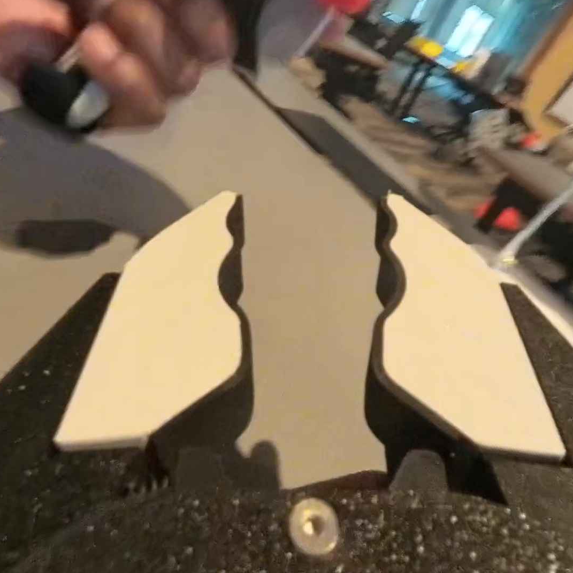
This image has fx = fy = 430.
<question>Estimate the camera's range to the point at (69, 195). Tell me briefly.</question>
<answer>About 277 millimetres from the camera.</answer>
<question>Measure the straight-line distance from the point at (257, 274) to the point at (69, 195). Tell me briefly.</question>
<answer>Close to 129 millimetres.</answer>
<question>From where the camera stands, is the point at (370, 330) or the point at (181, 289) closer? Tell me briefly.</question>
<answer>The point at (181, 289) is nearer.</answer>
